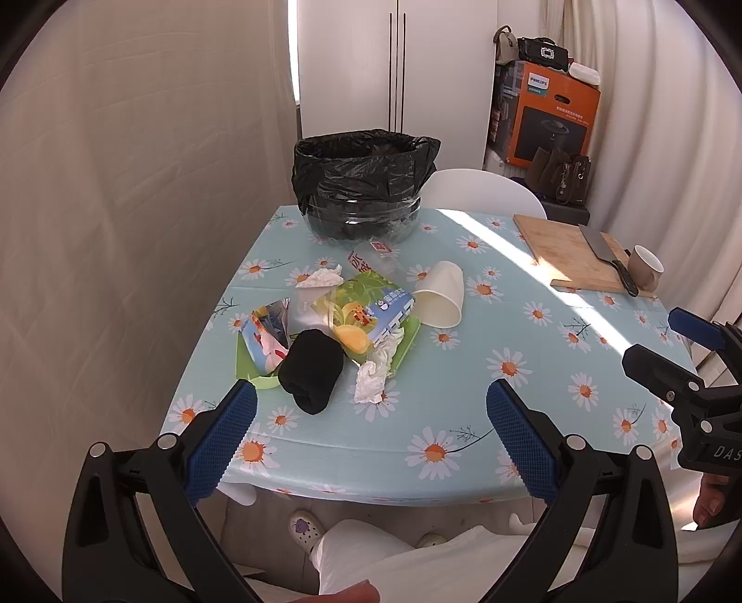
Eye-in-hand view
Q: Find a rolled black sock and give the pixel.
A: <311, 366>
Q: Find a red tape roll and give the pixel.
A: not in this picture
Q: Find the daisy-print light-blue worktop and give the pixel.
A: <463, 370>
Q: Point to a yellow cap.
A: yellow cap not visible
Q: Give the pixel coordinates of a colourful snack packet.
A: <367, 309>
